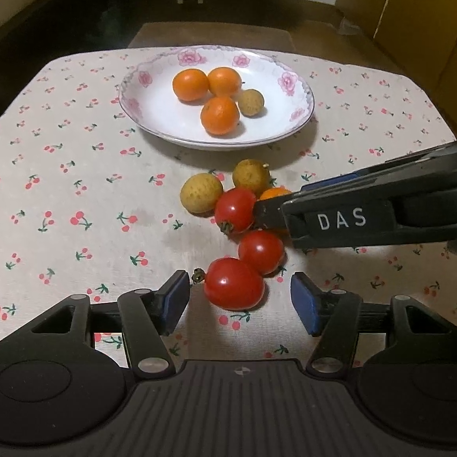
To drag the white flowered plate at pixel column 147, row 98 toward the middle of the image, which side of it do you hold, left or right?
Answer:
Right
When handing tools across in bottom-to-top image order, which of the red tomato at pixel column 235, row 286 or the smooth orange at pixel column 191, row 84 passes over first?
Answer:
The red tomato
